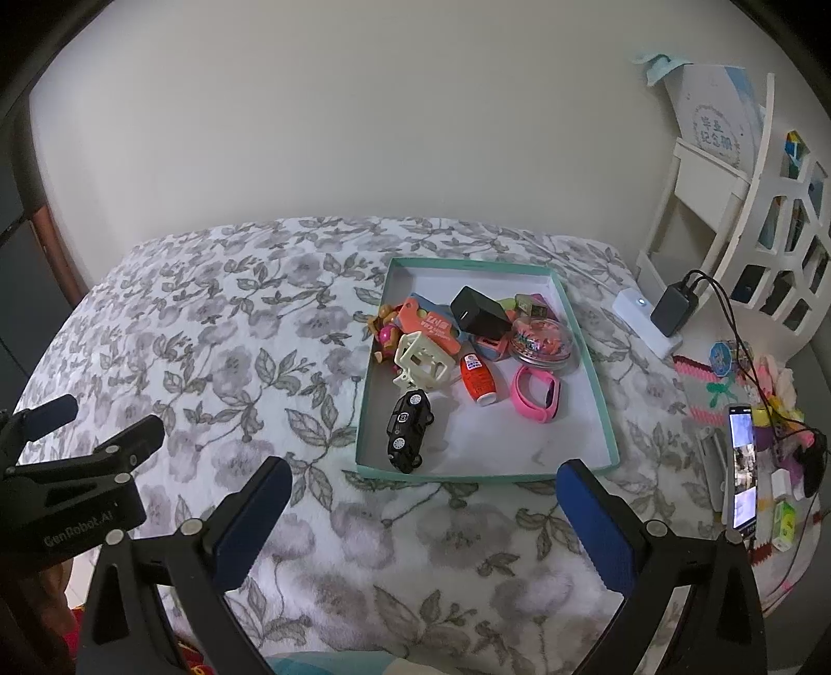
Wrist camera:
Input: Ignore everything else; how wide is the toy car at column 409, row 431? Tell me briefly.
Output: Something like 0.032m.
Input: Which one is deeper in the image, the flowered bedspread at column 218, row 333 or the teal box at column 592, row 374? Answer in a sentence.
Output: The more distant is the flowered bedspread.
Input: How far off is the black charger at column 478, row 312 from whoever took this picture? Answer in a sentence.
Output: It's 0.288m away.
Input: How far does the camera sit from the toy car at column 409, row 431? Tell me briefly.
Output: 0.255m from the camera.
